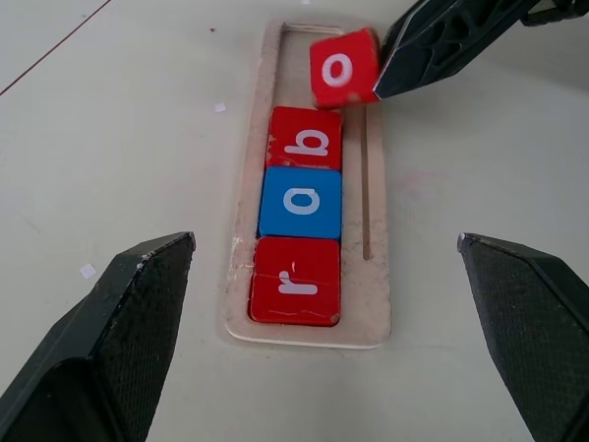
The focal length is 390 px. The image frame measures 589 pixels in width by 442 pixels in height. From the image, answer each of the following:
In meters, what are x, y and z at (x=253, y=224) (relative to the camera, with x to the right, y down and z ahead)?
(-0.016, 0.001, 0.151)

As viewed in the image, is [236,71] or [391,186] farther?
[236,71]

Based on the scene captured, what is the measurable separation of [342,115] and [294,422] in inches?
5.01

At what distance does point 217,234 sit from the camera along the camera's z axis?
0.521 ft

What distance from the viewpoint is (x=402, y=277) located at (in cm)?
15.0

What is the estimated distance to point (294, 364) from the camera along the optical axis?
0.134m

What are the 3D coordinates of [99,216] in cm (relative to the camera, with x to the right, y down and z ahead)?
(-8.1, -0.2, 16.1)

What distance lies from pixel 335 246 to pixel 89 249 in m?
0.097

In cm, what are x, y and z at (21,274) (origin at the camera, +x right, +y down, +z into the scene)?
(-10.6, 2.1, 14.8)

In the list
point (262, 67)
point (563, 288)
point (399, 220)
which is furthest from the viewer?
point (262, 67)

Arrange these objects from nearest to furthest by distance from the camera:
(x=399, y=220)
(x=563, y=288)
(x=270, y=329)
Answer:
(x=563, y=288) → (x=270, y=329) → (x=399, y=220)

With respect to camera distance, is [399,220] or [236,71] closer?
[399,220]

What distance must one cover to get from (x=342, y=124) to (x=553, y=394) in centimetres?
13.4

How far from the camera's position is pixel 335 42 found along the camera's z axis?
161 mm

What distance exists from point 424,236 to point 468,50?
7.2 centimetres

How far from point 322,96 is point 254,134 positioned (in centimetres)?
3.4

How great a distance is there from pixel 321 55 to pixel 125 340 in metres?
0.141

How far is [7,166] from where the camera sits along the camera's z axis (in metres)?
0.168

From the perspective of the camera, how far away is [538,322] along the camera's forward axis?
0.069 metres

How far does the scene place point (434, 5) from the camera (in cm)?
13.0

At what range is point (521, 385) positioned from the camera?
0.246 feet

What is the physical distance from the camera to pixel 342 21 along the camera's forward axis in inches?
8.32
